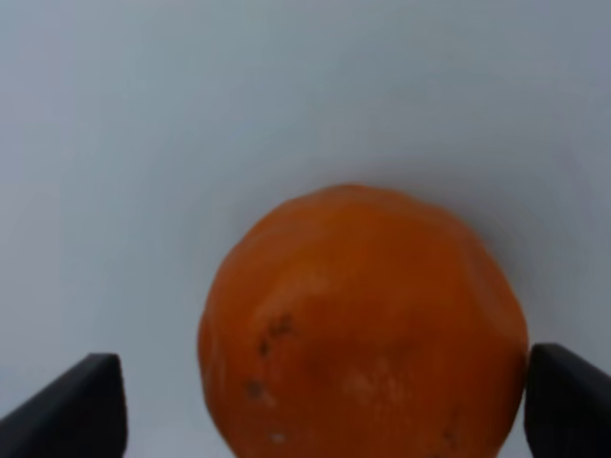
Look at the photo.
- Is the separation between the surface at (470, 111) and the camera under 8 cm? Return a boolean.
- False
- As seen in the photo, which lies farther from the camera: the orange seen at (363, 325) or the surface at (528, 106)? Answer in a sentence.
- The surface at (528, 106) is more distant.
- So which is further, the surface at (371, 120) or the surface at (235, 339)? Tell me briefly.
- Probably the surface at (371, 120).
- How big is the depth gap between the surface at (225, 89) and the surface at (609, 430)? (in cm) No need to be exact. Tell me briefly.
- 6 cm, approximately.
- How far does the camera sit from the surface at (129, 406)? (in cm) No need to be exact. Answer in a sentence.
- Its depth is about 18 cm.
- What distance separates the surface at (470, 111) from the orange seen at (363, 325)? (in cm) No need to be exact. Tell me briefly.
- Roughly 7 cm.
